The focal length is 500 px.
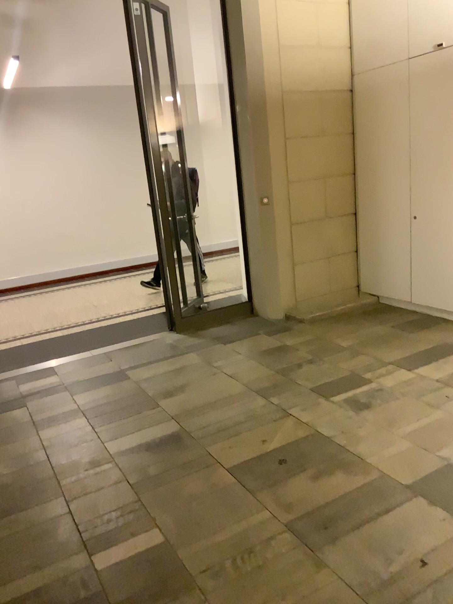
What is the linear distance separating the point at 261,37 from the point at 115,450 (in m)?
3.65

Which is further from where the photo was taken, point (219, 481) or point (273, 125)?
point (273, 125)

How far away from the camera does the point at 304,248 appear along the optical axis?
4.93 meters

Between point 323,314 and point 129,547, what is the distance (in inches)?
129

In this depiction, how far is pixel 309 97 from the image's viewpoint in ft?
15.5

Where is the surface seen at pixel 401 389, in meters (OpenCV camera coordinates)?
(1.14, 0.61, 3.26)

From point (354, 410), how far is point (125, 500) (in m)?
1.45

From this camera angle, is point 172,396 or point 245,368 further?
point 245,368

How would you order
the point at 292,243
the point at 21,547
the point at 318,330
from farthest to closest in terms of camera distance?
the point at 292,243 > the point at 318,330 > the point at 21,547

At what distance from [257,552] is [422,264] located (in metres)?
3.30

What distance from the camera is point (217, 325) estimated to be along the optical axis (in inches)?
194

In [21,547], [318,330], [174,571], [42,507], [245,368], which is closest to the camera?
[174,571]

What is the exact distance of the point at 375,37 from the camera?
14.8 feet

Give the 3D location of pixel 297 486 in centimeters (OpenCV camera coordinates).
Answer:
(34, 91, 239)

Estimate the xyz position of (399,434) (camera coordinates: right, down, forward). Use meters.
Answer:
(0.94, 0.76, 2.74)

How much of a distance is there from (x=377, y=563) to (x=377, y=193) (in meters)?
3.68

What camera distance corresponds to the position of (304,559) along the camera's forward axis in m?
1.95

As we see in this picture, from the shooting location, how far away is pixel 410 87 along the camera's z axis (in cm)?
427

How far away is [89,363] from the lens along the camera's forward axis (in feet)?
14.2

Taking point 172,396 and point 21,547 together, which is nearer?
point 21,547

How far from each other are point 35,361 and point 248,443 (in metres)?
2.48

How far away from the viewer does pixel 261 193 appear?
4.76 m

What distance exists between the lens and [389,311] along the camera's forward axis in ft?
16.2
